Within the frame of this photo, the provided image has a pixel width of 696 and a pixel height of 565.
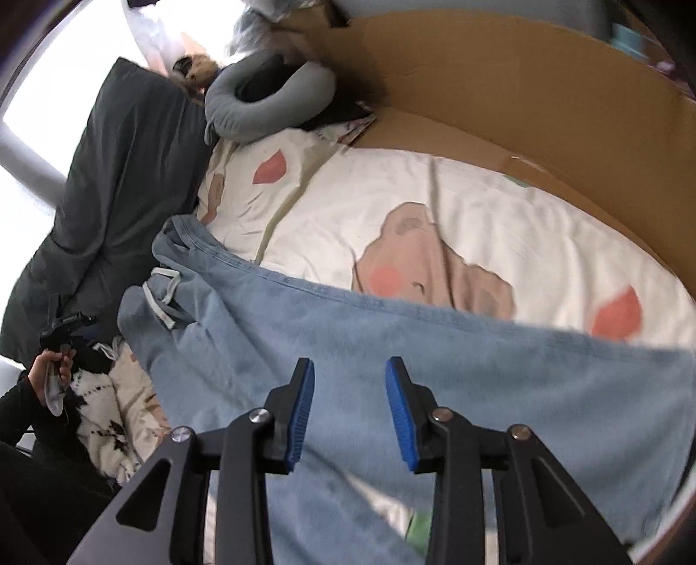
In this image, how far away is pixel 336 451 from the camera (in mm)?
228

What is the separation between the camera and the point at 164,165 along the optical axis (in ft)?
1.50

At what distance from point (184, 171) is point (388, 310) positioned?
57.3cm

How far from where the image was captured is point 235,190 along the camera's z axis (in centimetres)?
44.0

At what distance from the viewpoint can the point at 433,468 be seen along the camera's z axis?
0.06m

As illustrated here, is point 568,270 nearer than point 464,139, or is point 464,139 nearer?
point 568,270

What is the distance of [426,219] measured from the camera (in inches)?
11.77

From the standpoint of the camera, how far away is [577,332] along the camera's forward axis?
177 mm

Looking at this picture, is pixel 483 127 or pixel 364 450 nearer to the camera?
pixel 364 450

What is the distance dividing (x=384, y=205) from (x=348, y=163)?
125mm

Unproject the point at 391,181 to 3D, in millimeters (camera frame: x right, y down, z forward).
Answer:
(57, -157, 346)

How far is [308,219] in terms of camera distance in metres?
0.39

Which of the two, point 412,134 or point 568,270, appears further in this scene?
point 412,134

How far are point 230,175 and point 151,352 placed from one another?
376 millimetres

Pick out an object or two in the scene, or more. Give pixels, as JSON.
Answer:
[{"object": "black long sleeve", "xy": [18, 404]}]

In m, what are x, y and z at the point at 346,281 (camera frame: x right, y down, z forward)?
(-0.004, -0.015, 0.318)

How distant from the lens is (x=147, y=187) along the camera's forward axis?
1.482ft

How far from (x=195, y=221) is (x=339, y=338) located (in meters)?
0.43
